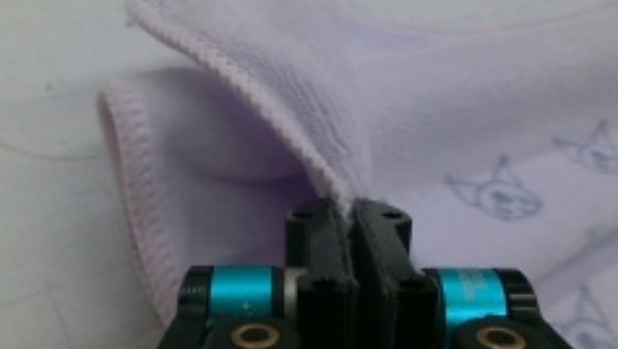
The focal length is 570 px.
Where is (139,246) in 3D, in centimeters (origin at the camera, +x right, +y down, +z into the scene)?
(-3.6, 1.5, 11.6)

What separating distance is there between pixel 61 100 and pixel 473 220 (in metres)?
0.123

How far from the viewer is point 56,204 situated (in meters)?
0.137

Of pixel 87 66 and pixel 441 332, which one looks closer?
pixel 441 332

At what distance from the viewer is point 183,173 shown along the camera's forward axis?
123 mm

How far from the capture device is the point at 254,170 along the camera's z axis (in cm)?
13.3

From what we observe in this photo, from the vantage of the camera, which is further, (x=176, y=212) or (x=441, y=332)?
(x=176, y=212)

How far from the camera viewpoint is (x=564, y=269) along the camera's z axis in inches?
6.74

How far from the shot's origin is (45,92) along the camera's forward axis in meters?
0.158

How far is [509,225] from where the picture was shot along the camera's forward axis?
0.558 ft

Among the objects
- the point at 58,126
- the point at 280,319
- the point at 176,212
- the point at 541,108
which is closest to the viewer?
the point at 280,319

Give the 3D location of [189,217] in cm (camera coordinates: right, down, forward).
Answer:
(-2.6, 1.0, 12.3)

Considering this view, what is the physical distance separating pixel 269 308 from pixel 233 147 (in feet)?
0.181

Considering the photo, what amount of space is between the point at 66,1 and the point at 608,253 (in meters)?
0.192

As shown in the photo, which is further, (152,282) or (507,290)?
(152,282)

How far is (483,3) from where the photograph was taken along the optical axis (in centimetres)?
26.6

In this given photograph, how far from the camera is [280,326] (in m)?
0.072

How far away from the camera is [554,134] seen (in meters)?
0.200

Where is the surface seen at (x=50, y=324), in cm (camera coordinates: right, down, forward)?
(-5.6, 3.2, 11.8)

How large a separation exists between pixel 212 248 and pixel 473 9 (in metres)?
0.186

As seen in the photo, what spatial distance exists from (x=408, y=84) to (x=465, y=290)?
0.340 feet

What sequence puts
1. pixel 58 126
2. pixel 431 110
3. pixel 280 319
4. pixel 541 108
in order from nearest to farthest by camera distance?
pixel 280 319
pixel 58 126
pixel 431 110
pixel 541 108

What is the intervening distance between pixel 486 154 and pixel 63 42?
0.444ft
